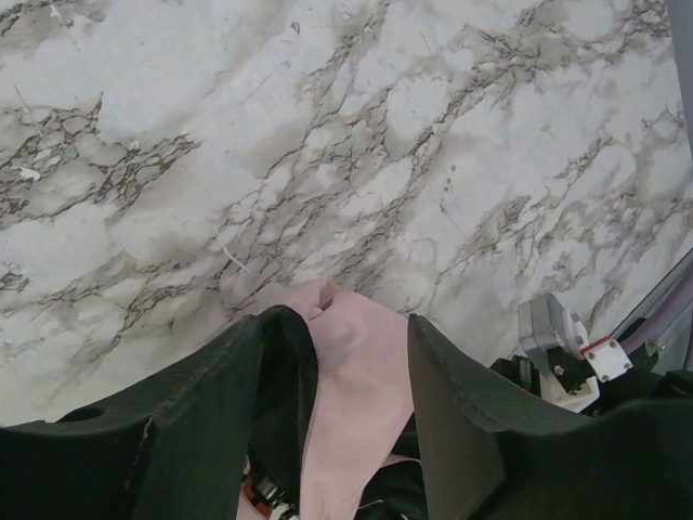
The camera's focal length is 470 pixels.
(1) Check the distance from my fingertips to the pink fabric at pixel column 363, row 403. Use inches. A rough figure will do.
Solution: Around 4 inches, I'd say.
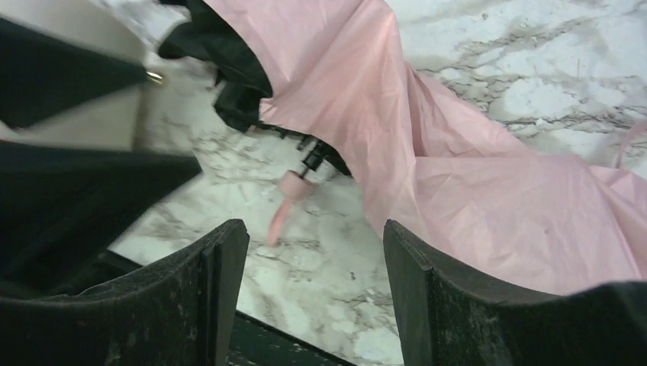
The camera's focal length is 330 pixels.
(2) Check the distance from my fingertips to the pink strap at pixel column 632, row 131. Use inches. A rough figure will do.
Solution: Around 14 inches, I'd say.
